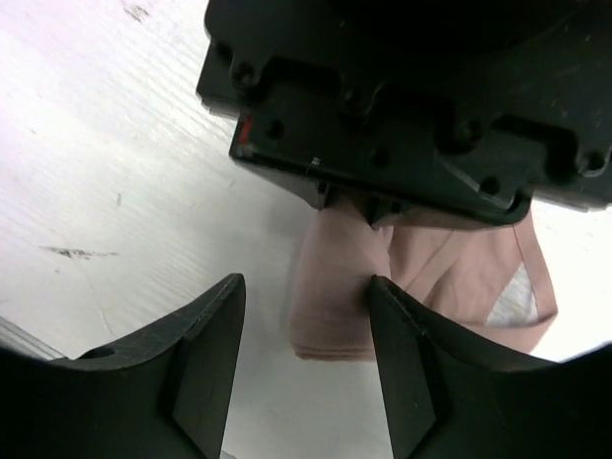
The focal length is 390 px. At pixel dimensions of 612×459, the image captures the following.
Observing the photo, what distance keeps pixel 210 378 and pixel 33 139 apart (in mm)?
133

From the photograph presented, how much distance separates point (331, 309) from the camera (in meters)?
0.147

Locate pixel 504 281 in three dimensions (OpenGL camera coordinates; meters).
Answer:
(0.095, -0.025, -0.186)

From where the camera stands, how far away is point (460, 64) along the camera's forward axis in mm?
65

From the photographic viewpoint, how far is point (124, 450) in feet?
0.200

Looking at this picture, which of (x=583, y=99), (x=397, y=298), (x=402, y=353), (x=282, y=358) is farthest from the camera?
(x=282, y=358)

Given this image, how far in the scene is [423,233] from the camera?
0.169m

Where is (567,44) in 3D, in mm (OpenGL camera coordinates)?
(43, 31, -63)

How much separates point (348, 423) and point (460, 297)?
78 millimetres

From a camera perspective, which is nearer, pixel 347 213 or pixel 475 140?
pixel 475 140

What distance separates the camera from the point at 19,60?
0.527 feet

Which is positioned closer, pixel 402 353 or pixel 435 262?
pixel 402 353

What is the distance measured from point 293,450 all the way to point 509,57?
0.175 metres

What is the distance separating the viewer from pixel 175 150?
16.8 cm

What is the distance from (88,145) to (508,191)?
0.533ft

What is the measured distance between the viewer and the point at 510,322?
0.615ft

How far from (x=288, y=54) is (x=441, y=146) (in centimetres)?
3.2

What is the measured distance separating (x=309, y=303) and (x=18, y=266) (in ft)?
0.405

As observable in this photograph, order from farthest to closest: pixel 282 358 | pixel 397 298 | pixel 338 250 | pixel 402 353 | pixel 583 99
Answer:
pixel 282 358 > pixel 338 250 > pixel 397 298 > pixel 402 353 > pixel 583 99

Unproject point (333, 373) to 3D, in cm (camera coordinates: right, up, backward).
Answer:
(1.3, -6.5, -17.8)

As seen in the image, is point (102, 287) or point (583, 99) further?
point (102, 287)

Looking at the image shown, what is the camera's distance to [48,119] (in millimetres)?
162

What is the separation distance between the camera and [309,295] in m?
0.149
